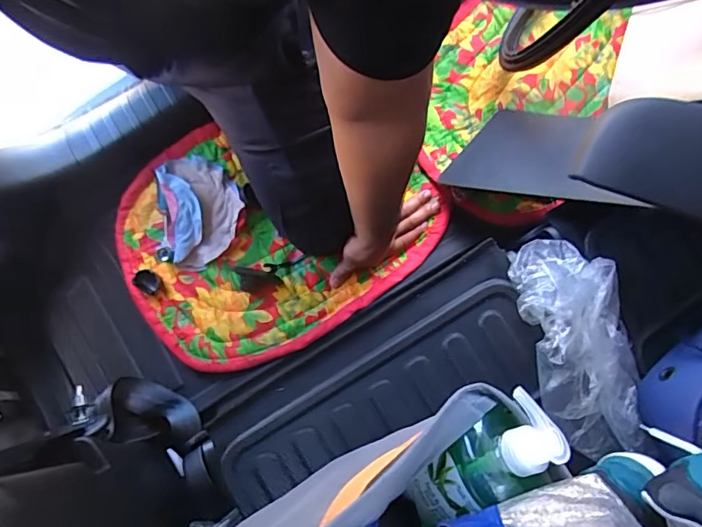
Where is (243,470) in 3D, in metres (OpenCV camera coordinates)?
(-0.117, 0.225, 0.556)

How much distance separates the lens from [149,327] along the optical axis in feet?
2.550

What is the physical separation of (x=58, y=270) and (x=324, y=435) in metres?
0.506

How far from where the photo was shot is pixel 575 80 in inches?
32.43

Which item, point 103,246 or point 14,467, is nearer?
point 14,467

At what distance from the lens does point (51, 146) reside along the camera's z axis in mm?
711

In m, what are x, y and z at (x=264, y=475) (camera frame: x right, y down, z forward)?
(-0.094, 0.231, 0.554)

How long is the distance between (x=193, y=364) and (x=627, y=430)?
1.898 ft

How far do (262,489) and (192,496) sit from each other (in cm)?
10.0

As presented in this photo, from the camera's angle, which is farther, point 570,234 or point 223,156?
point 223,156

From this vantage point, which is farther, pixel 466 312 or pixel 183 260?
pixel 183 260

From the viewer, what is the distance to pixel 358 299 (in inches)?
29.93

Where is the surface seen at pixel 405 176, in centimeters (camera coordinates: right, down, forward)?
(5.8, -9.3, 53.4)

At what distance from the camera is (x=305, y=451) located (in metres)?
0.557

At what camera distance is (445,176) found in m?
0.774

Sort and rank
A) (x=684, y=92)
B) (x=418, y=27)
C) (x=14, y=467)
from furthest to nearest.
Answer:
(x=684, y=92) > (x=14, y=467) > (x=418, y=27)

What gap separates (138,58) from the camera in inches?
24.77

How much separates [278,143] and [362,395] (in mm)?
305

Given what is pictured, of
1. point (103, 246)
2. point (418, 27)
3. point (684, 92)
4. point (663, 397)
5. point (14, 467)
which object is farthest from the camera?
point (103, 246)

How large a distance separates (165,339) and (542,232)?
56.2 centimetres

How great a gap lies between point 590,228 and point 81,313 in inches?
28.70

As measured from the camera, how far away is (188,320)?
2.526ft

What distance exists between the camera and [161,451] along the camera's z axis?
728 mm
